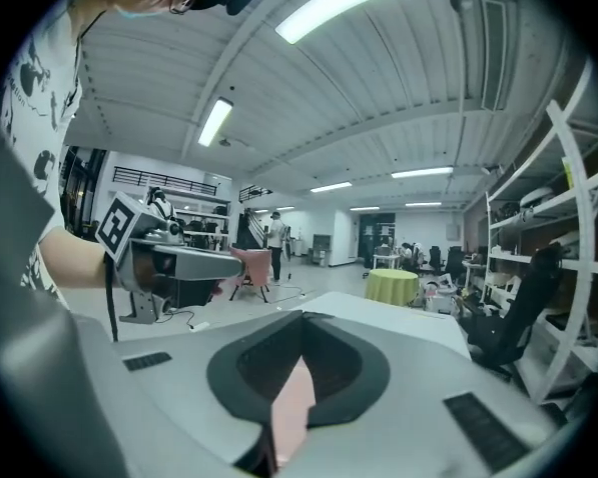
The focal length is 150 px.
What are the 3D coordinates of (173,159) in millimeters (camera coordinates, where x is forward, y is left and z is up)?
(2780, 3062, 1920)

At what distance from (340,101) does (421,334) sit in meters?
2.495

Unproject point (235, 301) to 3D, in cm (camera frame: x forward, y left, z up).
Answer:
(228.8, 104.0, -103.6)

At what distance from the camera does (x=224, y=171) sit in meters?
3.754

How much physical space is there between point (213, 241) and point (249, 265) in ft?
6.398

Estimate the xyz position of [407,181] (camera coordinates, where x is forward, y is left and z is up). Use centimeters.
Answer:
(366.7, -316.8, 167.6)

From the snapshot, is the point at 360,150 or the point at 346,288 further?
the point at 346,288

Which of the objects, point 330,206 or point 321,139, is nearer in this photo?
point 321,139

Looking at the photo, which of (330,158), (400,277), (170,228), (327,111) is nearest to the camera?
(170,228)

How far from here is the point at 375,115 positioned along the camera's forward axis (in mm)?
1681

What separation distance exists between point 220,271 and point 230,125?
307.2 cm

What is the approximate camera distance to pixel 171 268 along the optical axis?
13.1 centimetres

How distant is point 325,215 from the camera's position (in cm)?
586.5

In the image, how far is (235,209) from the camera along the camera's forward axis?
4.040 metres

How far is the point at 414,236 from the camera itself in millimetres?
5263

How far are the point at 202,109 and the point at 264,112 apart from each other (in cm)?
92.4

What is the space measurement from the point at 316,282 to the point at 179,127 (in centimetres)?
457.5

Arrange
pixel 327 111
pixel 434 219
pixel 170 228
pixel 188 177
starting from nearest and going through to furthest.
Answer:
pixel 170 228, pixel 327 111, pixel 434 219, pixel 188 177

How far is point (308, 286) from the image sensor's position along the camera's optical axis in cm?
342.2

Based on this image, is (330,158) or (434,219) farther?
(434,219)

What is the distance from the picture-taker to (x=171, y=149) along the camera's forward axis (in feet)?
8.740

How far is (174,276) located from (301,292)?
3.023 m

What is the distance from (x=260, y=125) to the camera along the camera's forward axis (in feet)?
7.200
